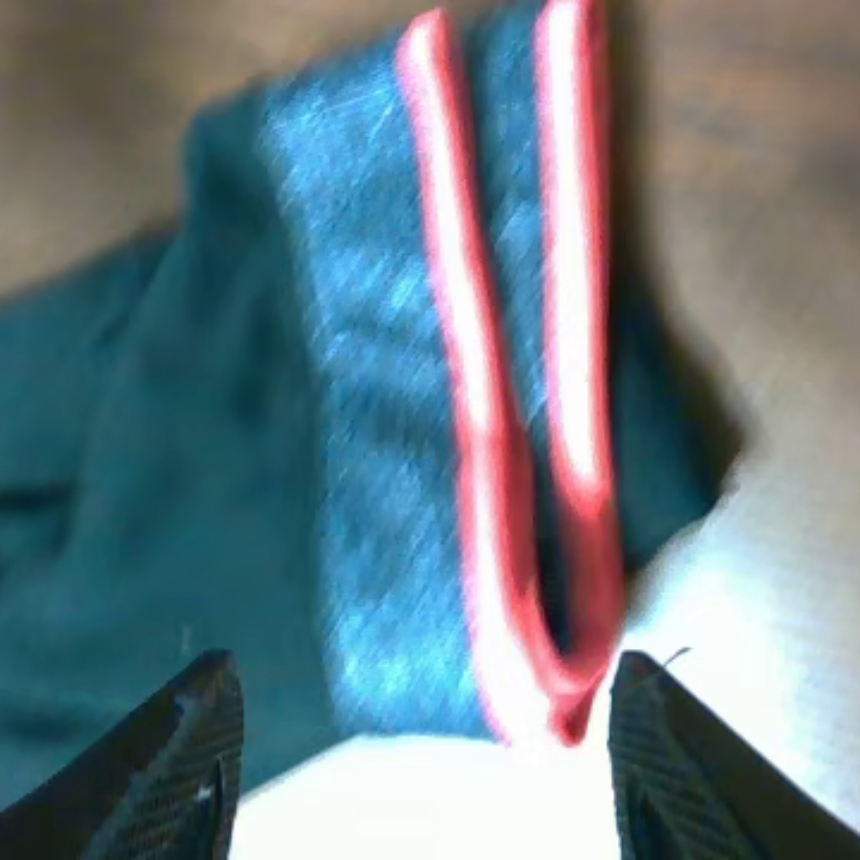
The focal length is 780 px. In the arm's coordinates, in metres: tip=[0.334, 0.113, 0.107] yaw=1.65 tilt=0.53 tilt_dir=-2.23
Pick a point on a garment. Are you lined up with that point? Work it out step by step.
Garment: at (204, 505)
Spot straight below the gripper: (586, 553)
Error right in the image ≈ -0.116 m
Error up in the image ≈ -0.001 m
Image right, in the arm's axes = (cos(yaw), sin(yaw)) = (cos(1.65), sin(1.65)) = (-0.079, 0.997)
Image up, in the arm's axes = (-sin(yaw), cos(yaw)) = (-0.997, -0.079)
Move = error right × image right + error up × image up = -0.116 × (-0.079, 0.997) + (-0.001) × (-0.997, -0.079) = (0.010, -0.116) m
New position = tip + move = (0.334, 0.113) + (0.010, -0.116) = (0.344, -0.003) m
Distance to move = √(0.010² + (-0.116)²) = 0.116 m
Lined up (within 0.02 m)? 0.116 ≥ 0.02, so no
